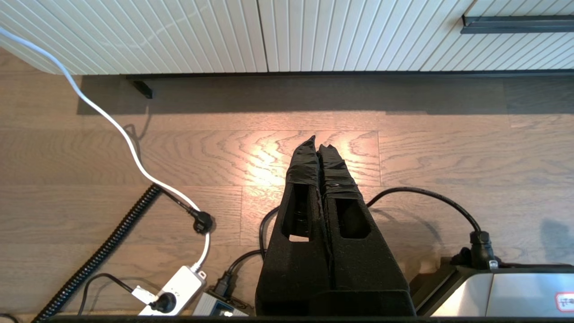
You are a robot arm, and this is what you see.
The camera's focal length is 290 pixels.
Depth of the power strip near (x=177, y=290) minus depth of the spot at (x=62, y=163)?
I'd say -0.098 m.
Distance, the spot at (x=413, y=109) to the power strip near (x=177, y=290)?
I get 0.658 m.
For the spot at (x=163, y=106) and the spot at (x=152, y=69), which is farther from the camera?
My answer is the spot at (x=163, y=106).
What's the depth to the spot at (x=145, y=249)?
Around 0.636 m.
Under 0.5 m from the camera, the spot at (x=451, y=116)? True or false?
False.
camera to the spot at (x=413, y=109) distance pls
Close to 0.702 m.
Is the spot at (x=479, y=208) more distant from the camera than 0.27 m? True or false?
True.
